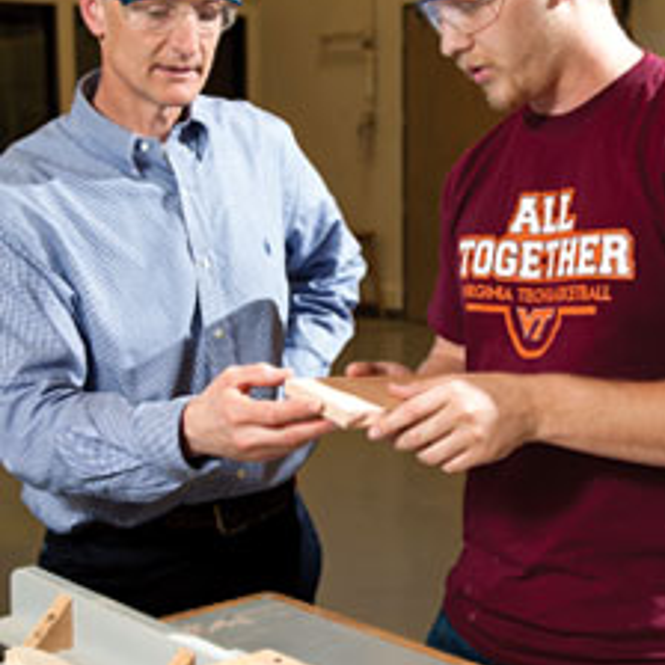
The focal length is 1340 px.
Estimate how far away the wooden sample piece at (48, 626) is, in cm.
191.2
